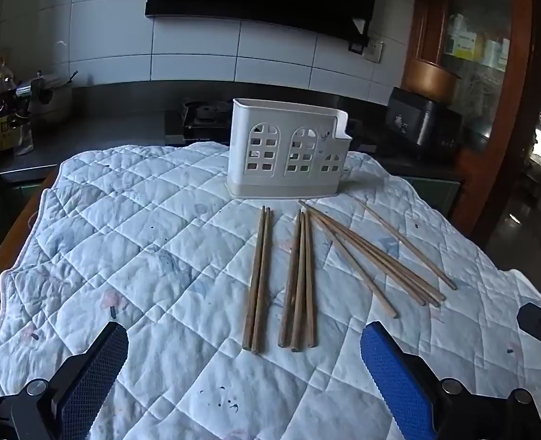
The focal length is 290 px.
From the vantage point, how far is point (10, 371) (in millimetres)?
145

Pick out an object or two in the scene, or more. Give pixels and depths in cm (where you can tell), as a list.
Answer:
- wooden cabinet (475, 53)
- quilted white cloth (147, 258): 30.1 cm
- white plastic utensil holder (287, 156): 43.3 cm

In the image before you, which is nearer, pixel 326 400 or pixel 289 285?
pixel 326 400

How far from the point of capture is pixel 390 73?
126.1 centimetres

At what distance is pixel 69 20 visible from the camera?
702 mm

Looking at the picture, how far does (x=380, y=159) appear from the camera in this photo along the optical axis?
0.874 meters

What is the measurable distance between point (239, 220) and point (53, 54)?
105.7cm

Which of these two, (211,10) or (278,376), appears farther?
(211,10)

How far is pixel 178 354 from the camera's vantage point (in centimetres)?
21.1

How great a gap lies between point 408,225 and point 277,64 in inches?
36.31

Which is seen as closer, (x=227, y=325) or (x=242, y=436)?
(x=242, y=436)

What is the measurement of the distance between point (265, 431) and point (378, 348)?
5.27 inches

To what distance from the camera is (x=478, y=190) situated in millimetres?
985

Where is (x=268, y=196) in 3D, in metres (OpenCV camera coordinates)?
(-0.003, -0.037, 0.460)

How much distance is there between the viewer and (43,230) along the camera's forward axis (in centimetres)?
31.1

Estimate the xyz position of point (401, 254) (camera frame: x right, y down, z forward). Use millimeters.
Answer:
(192, 46, 395)

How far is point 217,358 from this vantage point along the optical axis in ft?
0.709

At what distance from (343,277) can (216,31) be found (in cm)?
104.0
